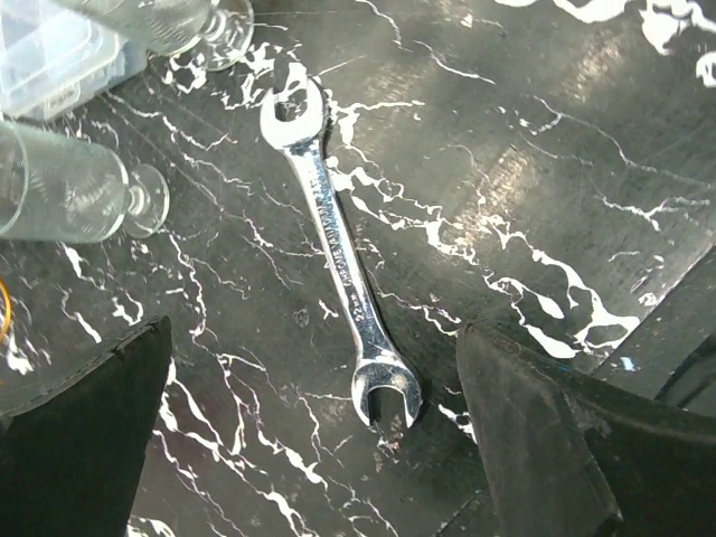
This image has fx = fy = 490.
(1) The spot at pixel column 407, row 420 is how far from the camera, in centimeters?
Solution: Roughly 27.8 cm
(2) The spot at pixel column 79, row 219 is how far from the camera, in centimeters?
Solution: Roughly 28.6 cm
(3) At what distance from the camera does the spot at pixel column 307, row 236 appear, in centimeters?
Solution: Roughly 30.9 cm
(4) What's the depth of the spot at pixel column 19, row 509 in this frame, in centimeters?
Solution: Roughly 7.2 cm
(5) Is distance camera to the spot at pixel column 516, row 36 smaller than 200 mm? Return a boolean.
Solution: False
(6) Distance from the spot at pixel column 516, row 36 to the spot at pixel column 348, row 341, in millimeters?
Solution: Roughly 193 mm
